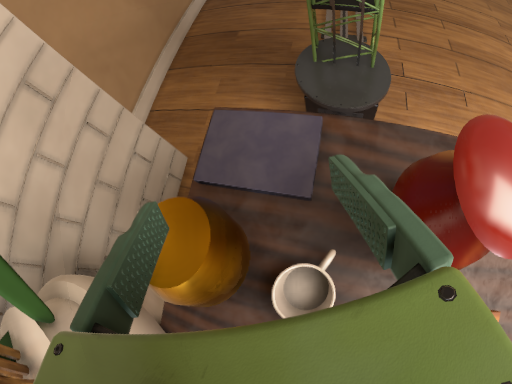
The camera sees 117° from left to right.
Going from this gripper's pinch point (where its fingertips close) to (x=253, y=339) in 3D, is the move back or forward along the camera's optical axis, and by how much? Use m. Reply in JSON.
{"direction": "back", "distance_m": 0.104}

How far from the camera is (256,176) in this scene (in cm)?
47.4

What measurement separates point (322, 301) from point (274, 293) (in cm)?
11.4

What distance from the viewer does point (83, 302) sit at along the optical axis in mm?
76

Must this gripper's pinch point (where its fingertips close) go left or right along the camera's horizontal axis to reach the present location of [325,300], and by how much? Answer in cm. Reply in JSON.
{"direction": "right", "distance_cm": 12.9}

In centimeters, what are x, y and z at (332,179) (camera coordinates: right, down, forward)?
(4.4, -0.7, 13.9)

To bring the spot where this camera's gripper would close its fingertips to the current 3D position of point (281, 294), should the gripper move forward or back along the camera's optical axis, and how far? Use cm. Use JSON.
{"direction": "forward", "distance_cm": 25.6}

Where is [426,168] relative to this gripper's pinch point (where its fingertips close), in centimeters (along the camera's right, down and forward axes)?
(21.6, -3.1, 11.1)

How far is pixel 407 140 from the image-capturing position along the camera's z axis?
44.4 centimetres

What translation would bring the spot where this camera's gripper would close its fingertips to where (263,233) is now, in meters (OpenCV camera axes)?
(0.022, 0.077, 0.324)

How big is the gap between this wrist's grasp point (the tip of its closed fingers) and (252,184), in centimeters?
32.6

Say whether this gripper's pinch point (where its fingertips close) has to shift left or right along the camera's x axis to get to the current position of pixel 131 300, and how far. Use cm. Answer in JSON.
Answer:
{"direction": "left", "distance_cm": 4.7}

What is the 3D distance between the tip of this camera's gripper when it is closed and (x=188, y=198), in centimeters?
23.9

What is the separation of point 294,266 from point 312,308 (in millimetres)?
120

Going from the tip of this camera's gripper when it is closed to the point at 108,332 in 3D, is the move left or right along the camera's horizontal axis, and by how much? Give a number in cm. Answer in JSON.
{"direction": "left", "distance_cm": 4.3}

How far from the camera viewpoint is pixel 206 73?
1.63 metres

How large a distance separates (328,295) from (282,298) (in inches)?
3.13

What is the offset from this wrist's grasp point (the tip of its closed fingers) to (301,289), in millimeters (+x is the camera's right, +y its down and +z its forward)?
(89, 172, 274)

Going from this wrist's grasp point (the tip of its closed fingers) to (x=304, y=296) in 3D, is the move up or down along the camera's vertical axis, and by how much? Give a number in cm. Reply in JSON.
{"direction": "down", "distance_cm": 18.5}

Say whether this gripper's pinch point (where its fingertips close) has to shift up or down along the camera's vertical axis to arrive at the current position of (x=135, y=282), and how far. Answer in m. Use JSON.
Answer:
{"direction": "down", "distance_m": 0.039}
